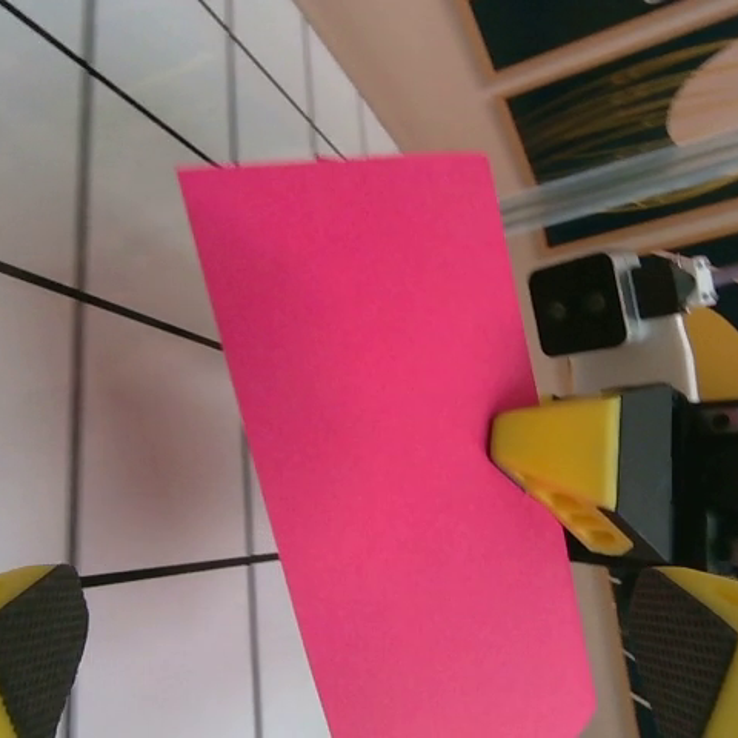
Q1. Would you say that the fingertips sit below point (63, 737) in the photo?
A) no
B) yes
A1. A

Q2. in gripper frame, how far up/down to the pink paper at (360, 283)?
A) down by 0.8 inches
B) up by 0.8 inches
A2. B

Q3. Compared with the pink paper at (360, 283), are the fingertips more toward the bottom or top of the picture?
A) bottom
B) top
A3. A

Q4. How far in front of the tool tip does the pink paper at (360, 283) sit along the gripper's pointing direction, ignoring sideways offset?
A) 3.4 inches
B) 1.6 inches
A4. A

